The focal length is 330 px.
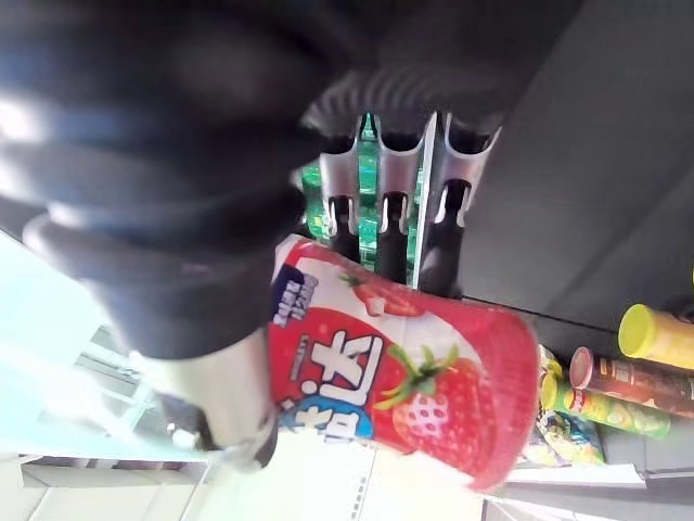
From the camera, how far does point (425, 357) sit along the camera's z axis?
0.096 m

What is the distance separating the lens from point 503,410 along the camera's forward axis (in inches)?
3.66

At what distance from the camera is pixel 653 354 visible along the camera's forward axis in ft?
1.283

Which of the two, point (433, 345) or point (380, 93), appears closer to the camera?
point (380, 93)

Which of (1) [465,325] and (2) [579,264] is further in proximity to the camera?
(2) [579,264]

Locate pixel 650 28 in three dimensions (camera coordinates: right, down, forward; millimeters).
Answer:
(270, -211, 274)

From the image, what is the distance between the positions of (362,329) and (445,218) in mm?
62

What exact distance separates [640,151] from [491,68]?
43.7cm

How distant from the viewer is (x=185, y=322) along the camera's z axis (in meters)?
0.063

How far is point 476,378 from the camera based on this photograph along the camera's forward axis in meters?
0.094

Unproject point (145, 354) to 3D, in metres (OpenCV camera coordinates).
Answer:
(-0.039, 0.017, 0.067)

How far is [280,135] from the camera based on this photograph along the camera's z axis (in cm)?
5.3

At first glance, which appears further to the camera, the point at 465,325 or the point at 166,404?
the point at 465,325

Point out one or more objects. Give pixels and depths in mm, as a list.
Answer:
- can [411,381]: 95 mm

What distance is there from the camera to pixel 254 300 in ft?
0.222

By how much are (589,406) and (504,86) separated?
0.659 metres

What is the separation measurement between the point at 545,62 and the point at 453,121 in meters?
0.348

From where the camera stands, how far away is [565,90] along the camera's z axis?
34.9cm
